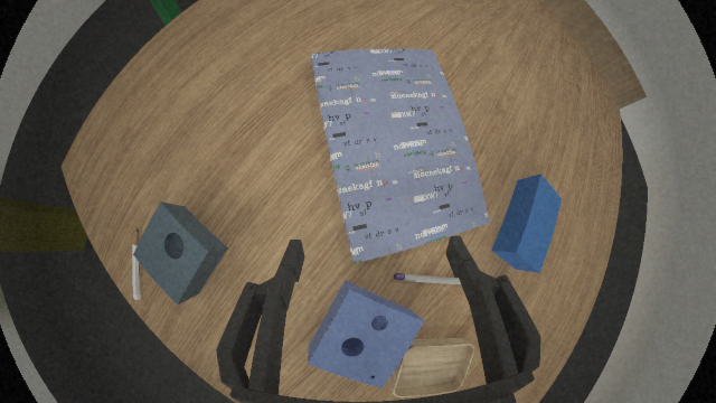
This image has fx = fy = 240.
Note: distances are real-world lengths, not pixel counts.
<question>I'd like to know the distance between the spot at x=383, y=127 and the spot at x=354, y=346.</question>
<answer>22.9cm</answer>
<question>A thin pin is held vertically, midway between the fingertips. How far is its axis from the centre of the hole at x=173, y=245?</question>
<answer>17.5cm</answer>
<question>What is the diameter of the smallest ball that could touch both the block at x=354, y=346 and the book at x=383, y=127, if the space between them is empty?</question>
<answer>2.1cm</answer>
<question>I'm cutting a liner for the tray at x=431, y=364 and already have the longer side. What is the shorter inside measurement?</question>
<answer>7.1cm</answer>
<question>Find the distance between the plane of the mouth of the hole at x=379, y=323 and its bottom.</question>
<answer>0.7cm</answer>
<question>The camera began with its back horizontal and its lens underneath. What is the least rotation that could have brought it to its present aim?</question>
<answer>11°</answer>
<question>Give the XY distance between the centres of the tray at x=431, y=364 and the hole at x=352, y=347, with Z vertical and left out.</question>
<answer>11.8cm</answer>
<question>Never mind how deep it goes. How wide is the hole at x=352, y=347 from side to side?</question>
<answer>2.1cm</answer>
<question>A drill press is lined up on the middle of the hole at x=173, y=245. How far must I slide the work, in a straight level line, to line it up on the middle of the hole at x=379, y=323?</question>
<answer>20.1cm</answer>
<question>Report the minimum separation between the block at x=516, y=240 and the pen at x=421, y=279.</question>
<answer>4.7cm</answer>
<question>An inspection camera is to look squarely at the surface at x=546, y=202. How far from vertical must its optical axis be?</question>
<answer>0°</answer>
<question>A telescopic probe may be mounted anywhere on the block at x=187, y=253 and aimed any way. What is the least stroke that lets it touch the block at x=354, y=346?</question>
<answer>12.3cm</answer>
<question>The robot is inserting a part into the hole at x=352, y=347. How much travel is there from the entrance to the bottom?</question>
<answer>1.7cm</answer>
